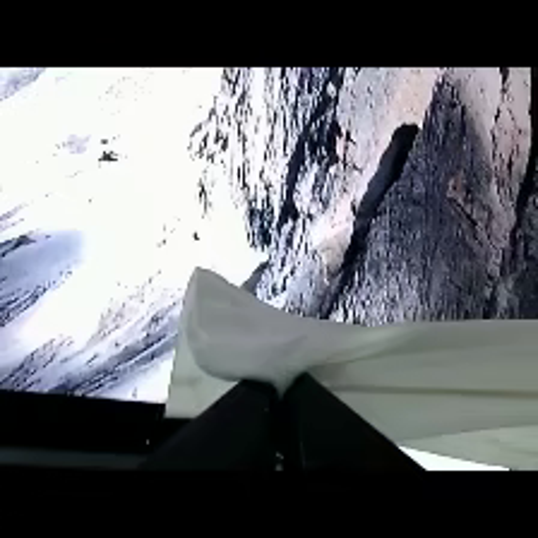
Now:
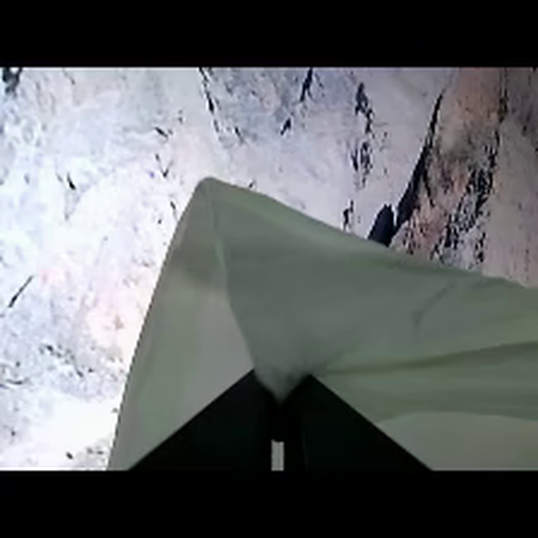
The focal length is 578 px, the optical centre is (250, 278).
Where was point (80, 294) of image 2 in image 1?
out of view
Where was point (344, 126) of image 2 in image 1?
out of view
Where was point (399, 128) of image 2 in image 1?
out of view
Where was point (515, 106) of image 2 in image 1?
out of view
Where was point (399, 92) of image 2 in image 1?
out of view
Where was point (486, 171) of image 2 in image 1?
out of view
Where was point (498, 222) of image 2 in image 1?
out of view
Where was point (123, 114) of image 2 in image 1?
out of view
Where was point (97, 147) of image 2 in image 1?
out of view
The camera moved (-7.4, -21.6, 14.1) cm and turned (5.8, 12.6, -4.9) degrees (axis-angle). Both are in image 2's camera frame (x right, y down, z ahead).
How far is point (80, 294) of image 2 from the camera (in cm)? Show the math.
Match in image 1: out of view, so can't triangulate
Depth ~ 26.7 cm
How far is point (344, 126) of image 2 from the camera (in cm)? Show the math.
Match in image 1: out of view, so can't triangulate
Depth ~ 32.8 cm
